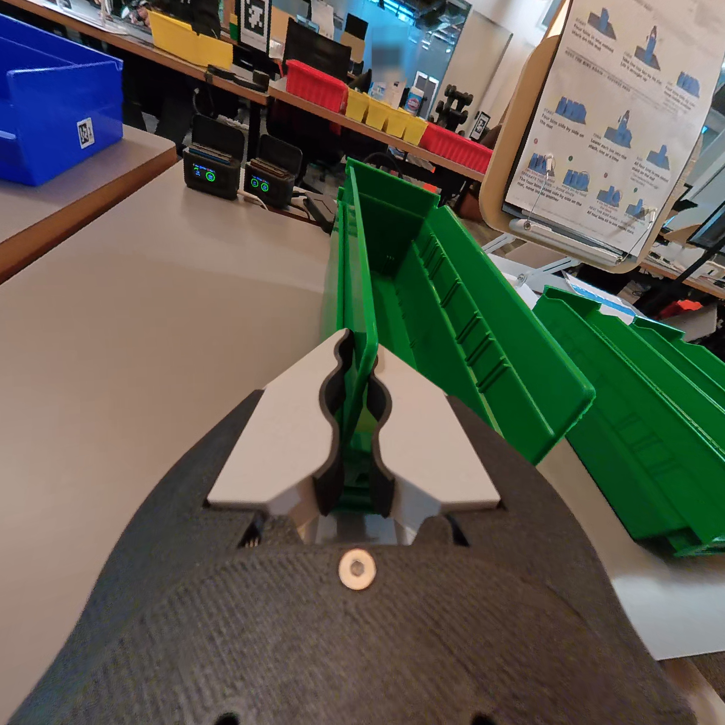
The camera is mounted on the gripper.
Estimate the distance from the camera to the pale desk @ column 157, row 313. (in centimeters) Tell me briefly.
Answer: Somewhere near 28.0 cm.
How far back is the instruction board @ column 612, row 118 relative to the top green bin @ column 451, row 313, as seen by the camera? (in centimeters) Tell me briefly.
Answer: Just about 18.7 cm.
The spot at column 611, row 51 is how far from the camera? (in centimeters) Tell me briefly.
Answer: It's roughly 40.9 cm from the lens.
